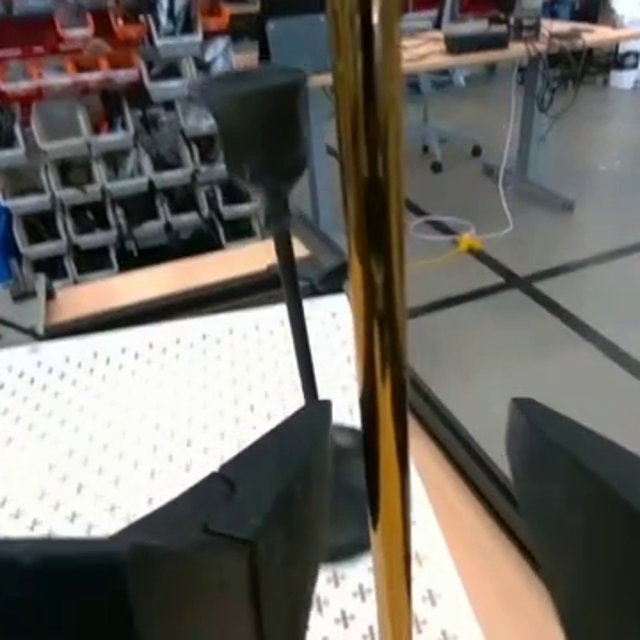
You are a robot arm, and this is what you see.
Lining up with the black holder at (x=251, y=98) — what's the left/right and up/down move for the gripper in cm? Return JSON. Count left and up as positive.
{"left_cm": 3.9, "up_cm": 5.8}
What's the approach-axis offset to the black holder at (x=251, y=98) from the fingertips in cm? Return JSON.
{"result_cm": 6.0}
